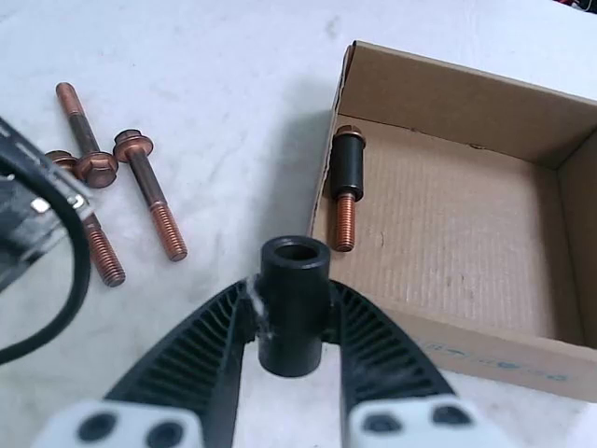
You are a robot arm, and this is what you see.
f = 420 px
The cardboard box @ (447,94) and the black sleeve @ (294,303): which of them is farther from the lens?
the cardboard box
Edge to edge, how wide is the black sleeve @ (294,303)?
approximately 22 mm
I need the length of the black sleeve @ (294,303).
approximately 41 mm
